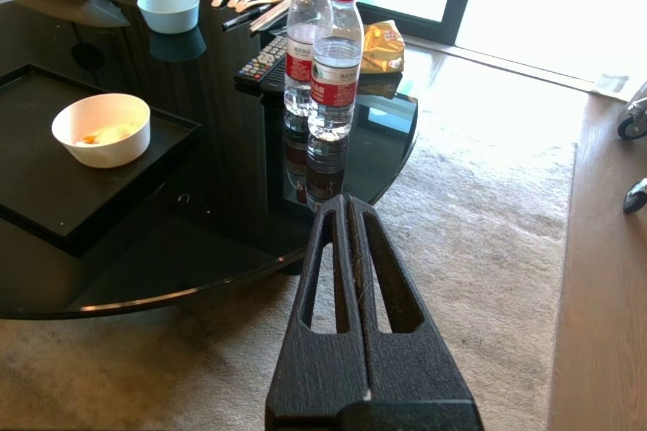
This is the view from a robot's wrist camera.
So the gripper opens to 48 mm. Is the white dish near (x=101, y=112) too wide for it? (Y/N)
Y.
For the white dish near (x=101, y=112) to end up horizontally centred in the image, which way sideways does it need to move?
Right.
